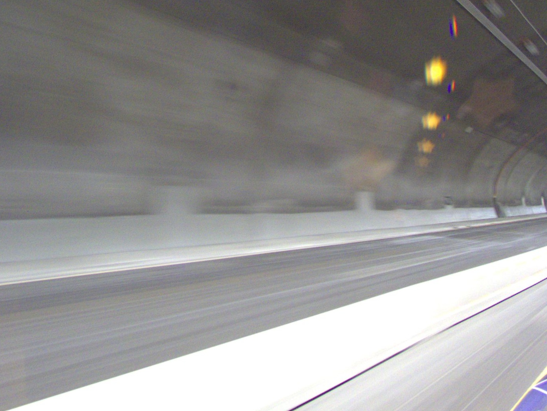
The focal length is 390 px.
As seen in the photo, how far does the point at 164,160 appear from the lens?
10305mm

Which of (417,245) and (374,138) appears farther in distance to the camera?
(374,138)

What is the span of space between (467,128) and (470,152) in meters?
3.16

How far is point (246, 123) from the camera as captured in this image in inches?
471

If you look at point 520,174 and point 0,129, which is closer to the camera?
point 0,129

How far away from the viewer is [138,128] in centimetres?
958

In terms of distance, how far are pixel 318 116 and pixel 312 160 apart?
1661 millimetres

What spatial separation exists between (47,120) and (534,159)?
131 ft

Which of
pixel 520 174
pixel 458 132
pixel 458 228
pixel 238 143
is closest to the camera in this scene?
pixel 238 143

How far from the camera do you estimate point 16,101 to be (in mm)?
7487

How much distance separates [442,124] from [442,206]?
5.61 meters

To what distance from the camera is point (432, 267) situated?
879 cm

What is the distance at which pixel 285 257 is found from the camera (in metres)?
9.75

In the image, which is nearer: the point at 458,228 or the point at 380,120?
the point at 380,120

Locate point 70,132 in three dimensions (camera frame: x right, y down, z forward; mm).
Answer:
(-4658, -1620, 8409)

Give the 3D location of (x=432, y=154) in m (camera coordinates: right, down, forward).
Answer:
(8.55, -2.69, 21.87)

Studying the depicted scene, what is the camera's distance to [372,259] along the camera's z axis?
9.69 meters

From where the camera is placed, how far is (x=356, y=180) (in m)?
17.3

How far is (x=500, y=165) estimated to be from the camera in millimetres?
31095

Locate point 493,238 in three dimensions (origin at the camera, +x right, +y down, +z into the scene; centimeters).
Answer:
(821, 119, 1546)

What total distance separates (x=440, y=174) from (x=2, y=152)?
22.2 metres

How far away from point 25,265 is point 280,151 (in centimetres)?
866

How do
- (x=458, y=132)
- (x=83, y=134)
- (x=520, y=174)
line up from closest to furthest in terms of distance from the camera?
(x=83, y=134) → (x=458, y=132) → (x=520, y=174)
